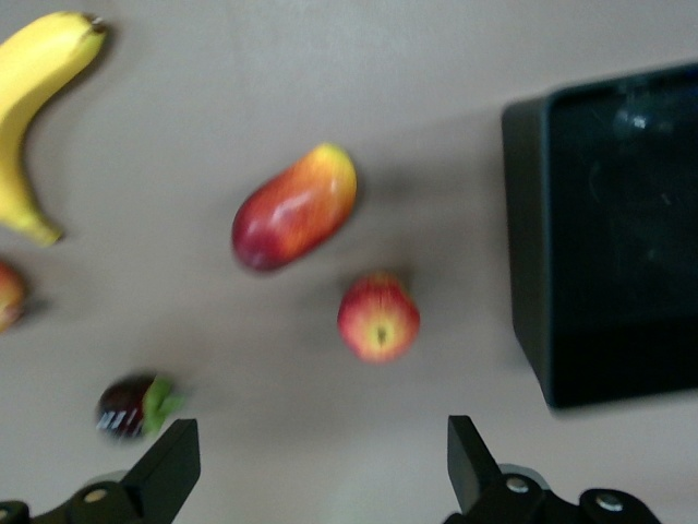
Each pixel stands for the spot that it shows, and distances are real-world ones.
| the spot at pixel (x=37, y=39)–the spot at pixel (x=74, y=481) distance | 17.9 in. |
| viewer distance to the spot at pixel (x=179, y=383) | 16.9 in. |
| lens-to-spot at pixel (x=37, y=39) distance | 11.5 in. |
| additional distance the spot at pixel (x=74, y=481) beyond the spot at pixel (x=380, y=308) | 5.3 in. |
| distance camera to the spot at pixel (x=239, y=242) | 12.9 in. |
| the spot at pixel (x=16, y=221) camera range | 13.7 in. |
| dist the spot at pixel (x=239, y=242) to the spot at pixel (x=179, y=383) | 7.6 in. |
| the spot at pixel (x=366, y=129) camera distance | 13.5 in. |
